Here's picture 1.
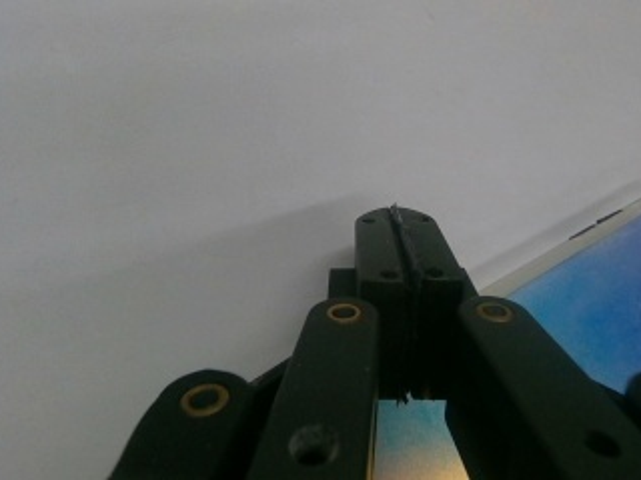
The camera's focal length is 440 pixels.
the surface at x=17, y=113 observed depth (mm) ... 111
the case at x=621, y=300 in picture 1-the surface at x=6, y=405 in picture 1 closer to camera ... surface at x=6, y=405 in picture 1
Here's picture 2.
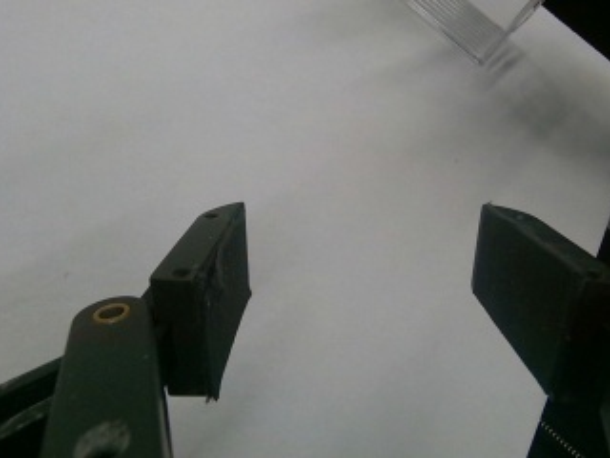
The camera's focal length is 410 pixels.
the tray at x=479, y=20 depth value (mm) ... 388
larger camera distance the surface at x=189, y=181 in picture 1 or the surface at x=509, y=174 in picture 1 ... surface at x=509, y=174 in picture 1
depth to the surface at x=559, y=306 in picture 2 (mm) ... 72
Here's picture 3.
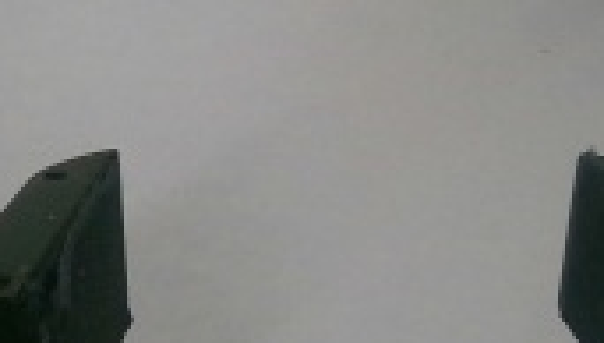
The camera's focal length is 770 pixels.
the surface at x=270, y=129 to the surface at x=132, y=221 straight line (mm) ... 46
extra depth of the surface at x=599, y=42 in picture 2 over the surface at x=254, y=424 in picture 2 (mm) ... 340
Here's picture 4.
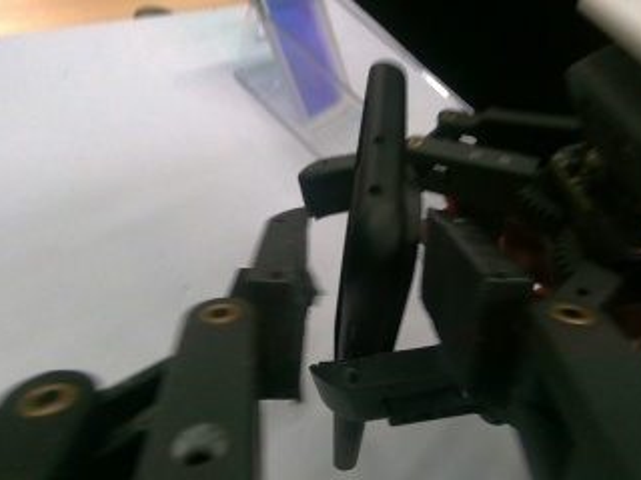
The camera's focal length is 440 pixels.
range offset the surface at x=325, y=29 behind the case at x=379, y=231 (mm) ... 327
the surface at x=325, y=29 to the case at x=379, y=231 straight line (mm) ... 382
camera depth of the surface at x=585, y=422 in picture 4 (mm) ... 49
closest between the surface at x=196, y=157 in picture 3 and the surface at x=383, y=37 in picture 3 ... surface at x=196, y=157 in picture 3
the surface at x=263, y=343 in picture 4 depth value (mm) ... 77
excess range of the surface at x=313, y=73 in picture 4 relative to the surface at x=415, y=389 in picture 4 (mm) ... 269
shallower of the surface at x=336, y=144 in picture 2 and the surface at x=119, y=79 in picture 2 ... surface at x=119, y=79 in picture 2
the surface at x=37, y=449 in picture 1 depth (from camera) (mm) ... 89
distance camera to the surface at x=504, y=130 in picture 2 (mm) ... 309
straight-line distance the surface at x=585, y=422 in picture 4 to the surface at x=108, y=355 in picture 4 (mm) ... 237
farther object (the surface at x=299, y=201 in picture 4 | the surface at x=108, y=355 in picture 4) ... surface at x=299, y=201 in picture 4
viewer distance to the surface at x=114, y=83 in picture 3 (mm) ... 188
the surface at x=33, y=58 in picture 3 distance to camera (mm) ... 184
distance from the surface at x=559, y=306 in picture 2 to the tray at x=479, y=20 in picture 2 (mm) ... 401
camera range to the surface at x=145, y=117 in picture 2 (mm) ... 199
